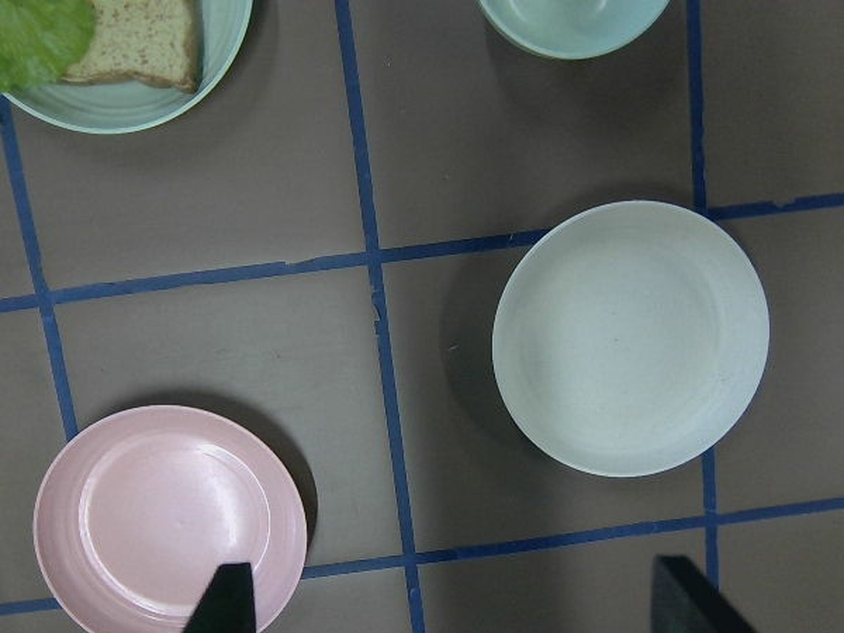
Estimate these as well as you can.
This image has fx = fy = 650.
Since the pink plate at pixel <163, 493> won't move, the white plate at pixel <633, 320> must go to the left in the image to meet it.
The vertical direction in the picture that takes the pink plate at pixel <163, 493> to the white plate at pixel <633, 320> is up.
